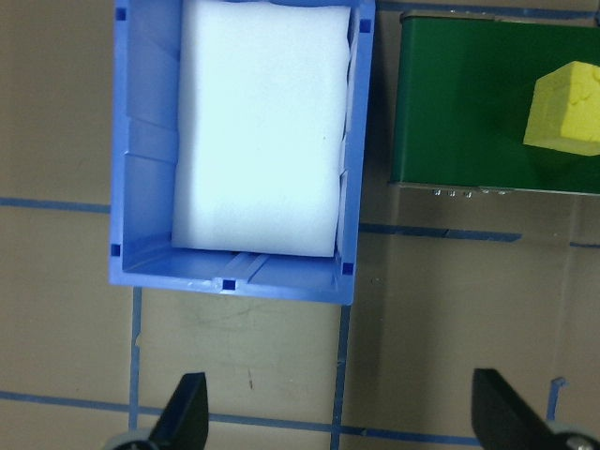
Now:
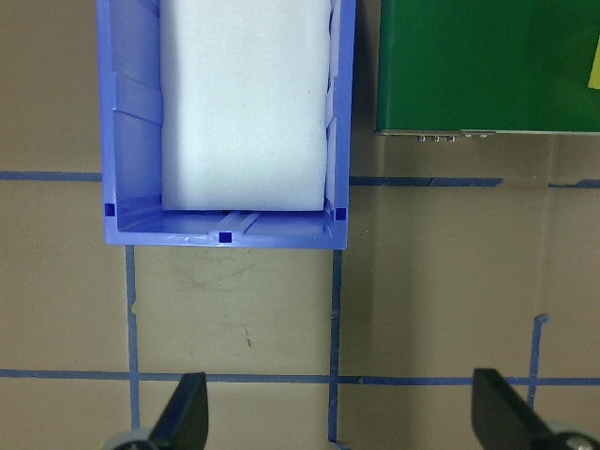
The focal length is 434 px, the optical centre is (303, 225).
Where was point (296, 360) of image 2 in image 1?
[298, 406]
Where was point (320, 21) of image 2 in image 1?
[339, 68]
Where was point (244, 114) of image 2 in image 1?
[258, 157]
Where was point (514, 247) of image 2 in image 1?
[531, 305]
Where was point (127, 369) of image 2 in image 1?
[127, 402]
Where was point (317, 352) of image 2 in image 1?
[319, 400]
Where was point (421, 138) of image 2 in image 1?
[436, 191]
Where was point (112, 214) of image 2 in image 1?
[117, 254]
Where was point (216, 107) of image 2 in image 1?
[230, 149]
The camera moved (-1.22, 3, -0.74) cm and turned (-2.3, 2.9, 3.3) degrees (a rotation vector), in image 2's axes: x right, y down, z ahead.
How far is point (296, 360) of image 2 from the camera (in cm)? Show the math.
In image 1: (298, 406)
Lens distortion: small
Without the rotation = (298, 406) rotated by (2.3, -2.9, -3.3) degrees = (286, 387)
Shift in y = 387 - 360 = 27 px
Pixels from centre = 387 - 225 = 162 px
Depth = (focal length * move down - pixels from centre * move ahead) / shift = (434 * 3 - 162 * (-0.74)) / 27 = (1302 - (-119.88)) / 27 = 1421.88 / 27 = 52.7 cm
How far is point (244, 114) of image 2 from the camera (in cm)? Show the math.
In image 1: (258, 157)
Lens distortion: small
Without the rotation = (258, 157) rotated by (2.3, -2.9, -3.3) degrees = (231, 142)
Shift in y = 142 - 114 = 28 px
Pixels from centre = 142 - 225 = -83 px
Depth = (focal length * move down - pixels from centre * move ahead) / shift = (434 * 3 - (-83) * (-0.74)) / 28 = (1302 - 61.42) / 28 = 1240.58 / 28 = 44.3 cm
